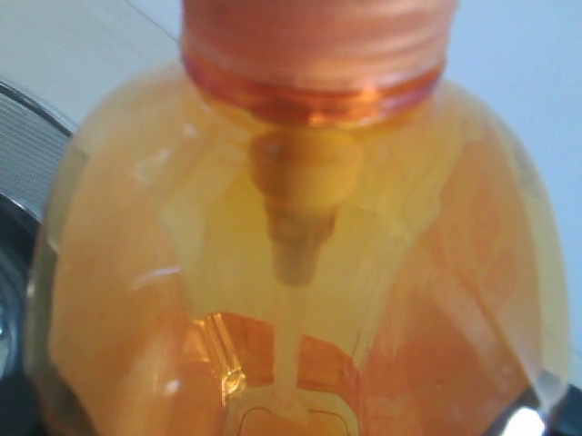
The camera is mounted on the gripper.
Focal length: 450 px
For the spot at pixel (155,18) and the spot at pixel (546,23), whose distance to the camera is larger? The spot at pixel (155,18).
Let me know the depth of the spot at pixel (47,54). 348 millimeters.
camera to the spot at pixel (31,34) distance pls 353 millimeters.
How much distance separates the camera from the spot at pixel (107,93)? 353 millimeters.
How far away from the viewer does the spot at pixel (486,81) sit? 345 millimeters.
